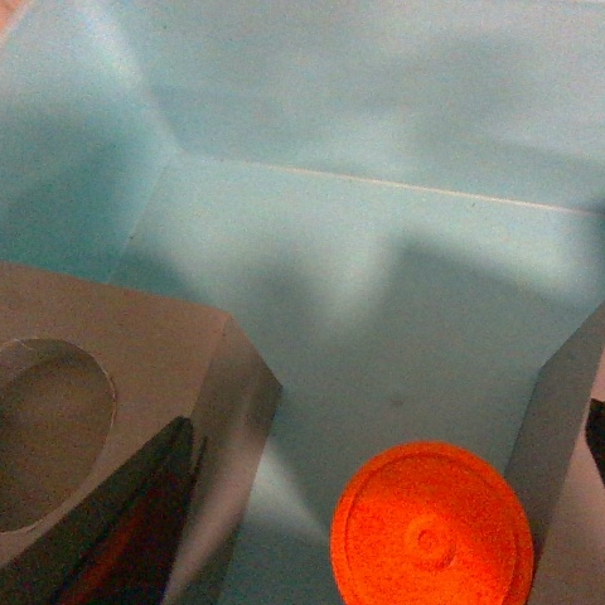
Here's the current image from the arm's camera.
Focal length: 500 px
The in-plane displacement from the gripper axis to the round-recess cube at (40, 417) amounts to 3.5 in left and 1.0 in down.
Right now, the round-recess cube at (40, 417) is 3.8 in from the gripper tips.
